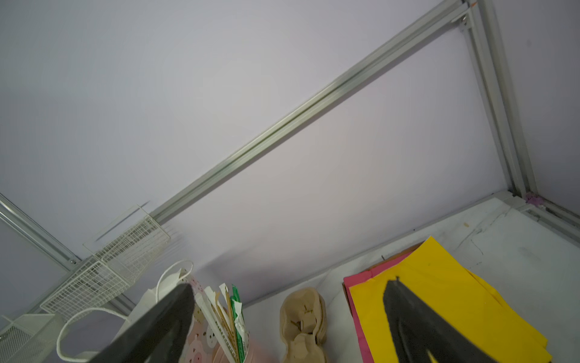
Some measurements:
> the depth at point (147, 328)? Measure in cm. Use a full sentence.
Relative to the camera, point (147, 328) sits at a depth of 6.7 cm.
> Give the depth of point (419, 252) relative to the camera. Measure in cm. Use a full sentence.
In this image, the depth of point (419, 252) is roughly 40.2 cm.
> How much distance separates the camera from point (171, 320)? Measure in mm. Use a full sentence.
Measured from the camera, point (171, 320) is 79 mm away.
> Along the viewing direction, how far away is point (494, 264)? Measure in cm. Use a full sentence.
Relative to the camera, point (494, 264) sits at a depth of 36.3 cm.
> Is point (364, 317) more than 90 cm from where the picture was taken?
Nope
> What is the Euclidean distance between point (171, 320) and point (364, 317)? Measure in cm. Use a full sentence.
Measured point to point, point (171, 320) and point (364, 317) are 40.5 cm apart.
